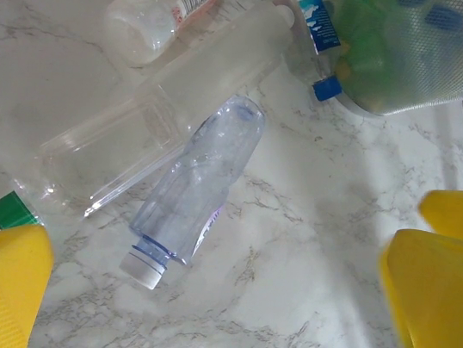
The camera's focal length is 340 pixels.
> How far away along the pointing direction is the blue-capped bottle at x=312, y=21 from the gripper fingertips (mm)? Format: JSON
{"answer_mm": 328}
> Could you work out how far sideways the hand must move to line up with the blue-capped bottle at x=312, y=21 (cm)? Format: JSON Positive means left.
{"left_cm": -10.1}
